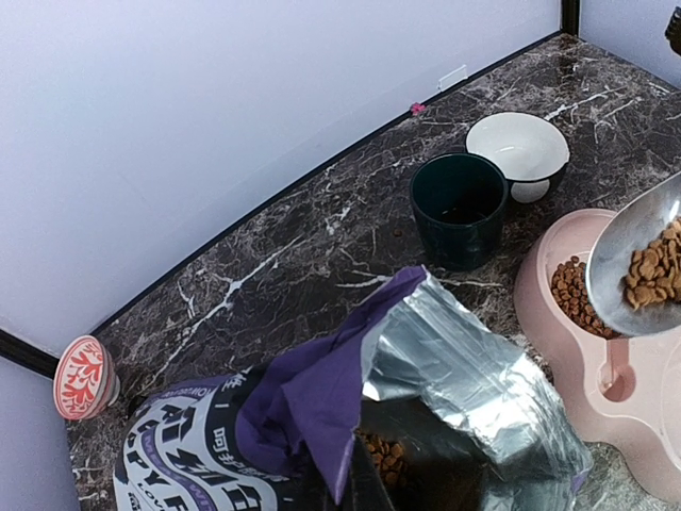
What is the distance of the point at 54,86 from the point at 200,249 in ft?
0.995

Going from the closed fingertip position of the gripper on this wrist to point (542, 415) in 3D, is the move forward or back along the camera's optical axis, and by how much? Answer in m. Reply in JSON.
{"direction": "forward", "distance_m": 0.050}

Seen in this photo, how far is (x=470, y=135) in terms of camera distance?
36.2 cm

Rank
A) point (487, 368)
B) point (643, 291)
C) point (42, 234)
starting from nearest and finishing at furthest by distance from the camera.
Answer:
point (643, 291) → point (487, 368) → point (42, 234)

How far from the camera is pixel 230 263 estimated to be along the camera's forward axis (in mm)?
458

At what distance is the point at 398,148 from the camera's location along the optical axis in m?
0.473

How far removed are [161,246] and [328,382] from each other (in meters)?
0.460

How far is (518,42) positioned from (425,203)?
473 millimetres

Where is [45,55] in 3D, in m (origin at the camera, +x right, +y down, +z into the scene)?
(-0.296, -0.208, 0.255)

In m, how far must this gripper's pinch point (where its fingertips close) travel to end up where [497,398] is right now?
0.097

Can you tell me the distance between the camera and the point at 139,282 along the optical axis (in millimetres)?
498

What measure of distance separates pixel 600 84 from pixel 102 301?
850 mm

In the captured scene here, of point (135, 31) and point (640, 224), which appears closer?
point (640, 224)

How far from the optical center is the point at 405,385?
0.161 m

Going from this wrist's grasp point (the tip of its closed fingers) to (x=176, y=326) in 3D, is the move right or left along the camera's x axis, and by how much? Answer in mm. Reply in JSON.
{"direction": "left", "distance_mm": 201}

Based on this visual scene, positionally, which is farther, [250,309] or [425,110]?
[425,110]

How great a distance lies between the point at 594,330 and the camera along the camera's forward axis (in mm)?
256

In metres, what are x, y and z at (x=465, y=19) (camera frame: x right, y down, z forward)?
(0.209, -0.371, 0.462)

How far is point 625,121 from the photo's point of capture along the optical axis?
374mm

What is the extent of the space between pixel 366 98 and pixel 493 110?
184 mm

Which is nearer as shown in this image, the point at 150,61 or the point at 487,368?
the point at 487,368

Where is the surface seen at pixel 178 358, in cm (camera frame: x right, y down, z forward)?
(-18.6, 12.2, 40.5)

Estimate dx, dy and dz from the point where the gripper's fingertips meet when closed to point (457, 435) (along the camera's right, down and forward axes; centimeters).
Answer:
(6.1, 3.7, 7.1)

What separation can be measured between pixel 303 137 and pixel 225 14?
0.659ft

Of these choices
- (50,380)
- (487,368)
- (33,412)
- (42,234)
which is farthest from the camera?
(50,380)

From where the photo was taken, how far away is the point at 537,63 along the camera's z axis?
0.490 m

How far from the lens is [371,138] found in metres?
0.521
